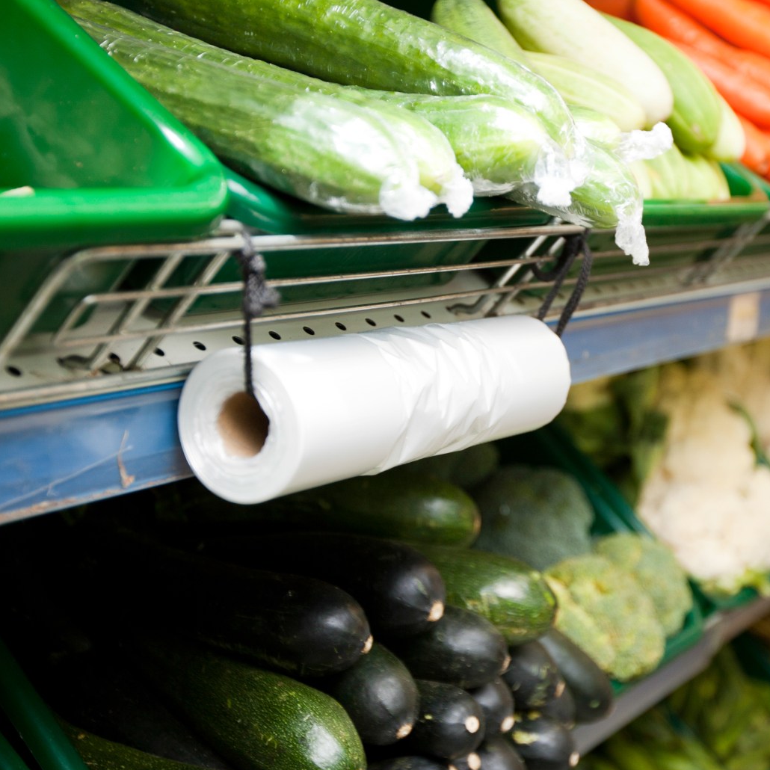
**Question:** Could you tell me the width of the dark green zucchini at <235, 607>?
[1] 0.059 meters [2] 0.032 meters
**Answer:** 1

**Question:** How wide is the cucumber at <279, 130> where the fingers would close on it?
[1] 0.054 meters [2] 0.102 meters
**Answer:** 1

**Question:** How far is the cucumber at <279, 130> located from the white plastic bag roll at <367, 403>?
[1] 0.156 meters [2] 0.394 meters [3] 0.248 meters
**Answer:** 1

